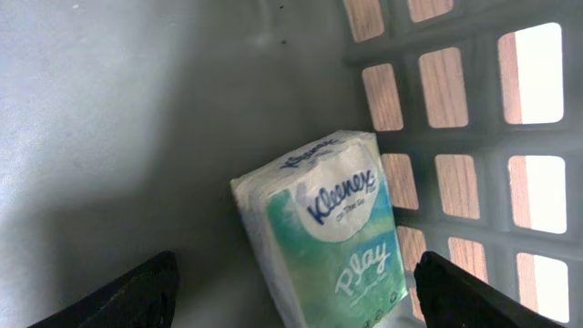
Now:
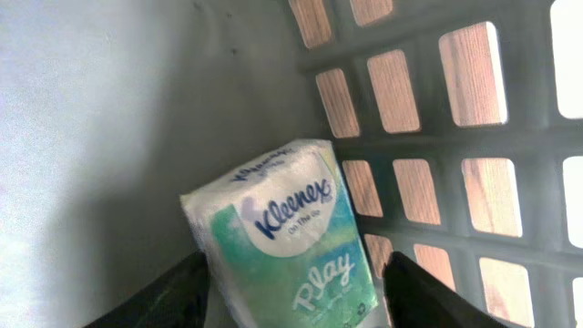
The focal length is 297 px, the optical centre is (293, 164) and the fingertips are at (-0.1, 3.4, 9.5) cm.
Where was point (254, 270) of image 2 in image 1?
[303, 253]
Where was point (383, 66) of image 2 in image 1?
[435, 62]
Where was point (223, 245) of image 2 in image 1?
[277, 228]
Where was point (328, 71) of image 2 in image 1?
[377, 66]
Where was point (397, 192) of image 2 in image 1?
[436, 186]
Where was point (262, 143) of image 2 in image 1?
[304, 133]
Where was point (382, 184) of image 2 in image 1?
[421, 178]
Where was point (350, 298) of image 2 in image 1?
[384, 286]
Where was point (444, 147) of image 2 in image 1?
[491, 144]
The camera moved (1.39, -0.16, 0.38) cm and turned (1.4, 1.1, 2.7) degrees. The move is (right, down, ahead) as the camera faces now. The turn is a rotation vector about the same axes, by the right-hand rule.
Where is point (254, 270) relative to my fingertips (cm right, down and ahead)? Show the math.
Match in image 1: (303, 253)
Lens distortion: small
Corrected for the turn = (303, 253) rotated by (-1.4, -1.1, -2.7) degrees = (302, 260)
Shift in x = 302 - 254 = 48 px
Pixels from centre = 302 - 293 = 9 px
Depth = (focal length · move right - pixels from centre · move ahead) / shift = (297 · 1.39 - 9 · 0.38) / 48 = (412.83 - 3.42) / 48 = 409.41 / 48 = 8.5 cm
Right of the camera = (x - centre x) · depth / focal length = (254 - 293) · 8.5 / 297 = -1.1 cm
Down from the camera = (y - centre y) · depth / focal length = (270 - 164) · 8.5 / 297 = 3.0 cm
From the fingertips = (right, down, depth) - fingertips = (-1.1, 3.0, 8.5) - (-0.1, 3.4, 9.5) = (-1.0, -0.4, -1.0) cm
If I closed now, would that point be between the fingertips? yes
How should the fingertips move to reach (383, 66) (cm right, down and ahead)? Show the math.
Match in image 1: (435, 62)
Lens distortion: small
Corrected for the turn = (435, 62) rotated by (-1.4, -1.1, -2.7) degrees = (422, 65)
Shift in x = 422 - 383 = 39 px
Pixels from centre = 422 - 293 = 129 px
Depth = (focal length · move right - pixels from centre · move ahead) / shift = (297 · 1.39 - 129 · 0.38) / 39 = (412.83 - 49.02) / 39 = 363.81 / 39 = 9.3 cm
Right of the camera = (x - centre x) · depth / focal length = (383 - 293) · 9.3 / 297 = 2.8 cm
Down from the camera = (y - centre y) · depth / focal length = (66 - 164) · 9.3 / 297 = -3.1 cm
From the fingertips = (right, down, depth) - fingertips = (2.8, -3.1, 9.3) - (-0.1, 3.4, 9.5) = (2.9, -6.5, -0.2) cm
If I closed now, would that point be between the fingertips? no
